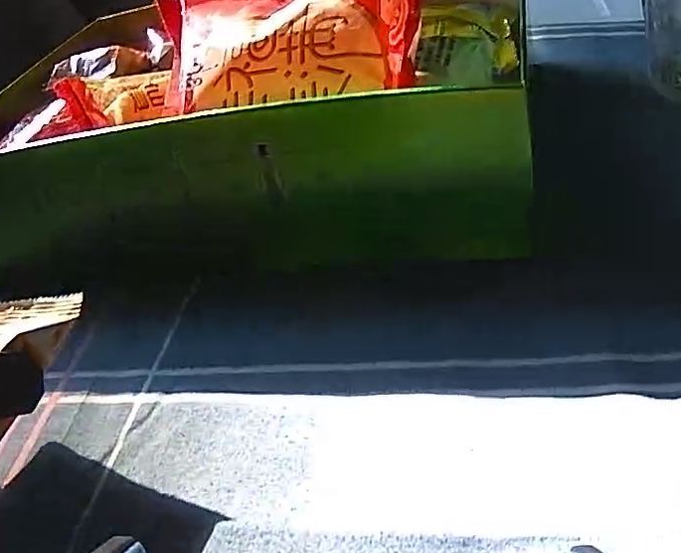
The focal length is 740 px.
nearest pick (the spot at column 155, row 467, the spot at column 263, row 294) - The spot at column 155, row 467
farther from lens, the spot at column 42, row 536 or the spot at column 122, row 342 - The spot at column 122, row 342
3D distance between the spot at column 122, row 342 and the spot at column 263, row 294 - 5.3 centimetres
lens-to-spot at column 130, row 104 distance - 27.7 centimetres
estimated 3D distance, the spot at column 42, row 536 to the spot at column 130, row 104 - 16.6 centimetres
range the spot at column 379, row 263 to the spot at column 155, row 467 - 10.5 centimetres
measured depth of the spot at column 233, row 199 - 25.4 centimetres
